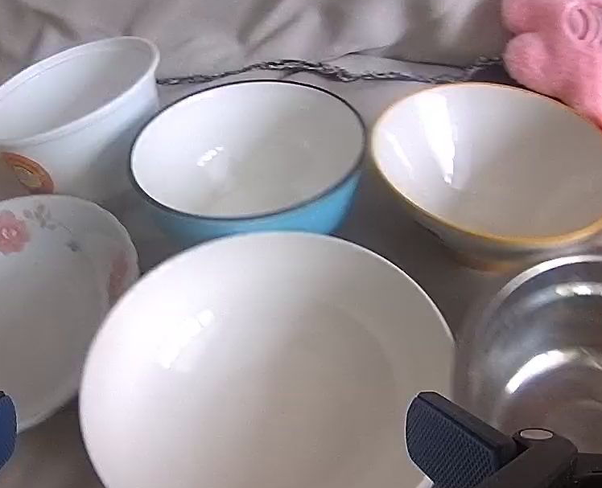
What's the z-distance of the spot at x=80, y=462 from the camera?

It's roughly 281 mm from the lens.

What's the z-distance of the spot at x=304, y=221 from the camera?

It's roughly 311 mm from the lens.

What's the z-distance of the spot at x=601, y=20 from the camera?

It's roughly 442 mm from the lens.

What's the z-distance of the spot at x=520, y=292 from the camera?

It's roughly 279 mm from the lens.

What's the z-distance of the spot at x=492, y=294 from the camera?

It's roughly 274 mm from the lens.

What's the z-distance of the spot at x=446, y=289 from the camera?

It's roughly 352 mm from the lens.

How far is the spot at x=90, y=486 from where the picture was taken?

Somewhere near 272 mm.

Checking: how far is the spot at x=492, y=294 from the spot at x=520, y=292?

Straight line: 17 mm.

